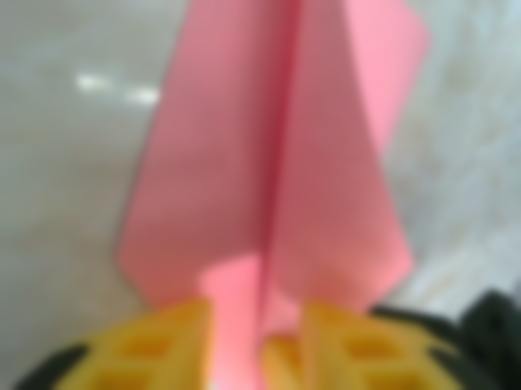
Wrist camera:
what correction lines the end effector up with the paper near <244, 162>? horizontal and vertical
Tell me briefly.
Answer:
Roughly 0.2 inches to the left and 1.6 inches up.
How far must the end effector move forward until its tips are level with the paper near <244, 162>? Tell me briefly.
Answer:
Still 0.8 inches.
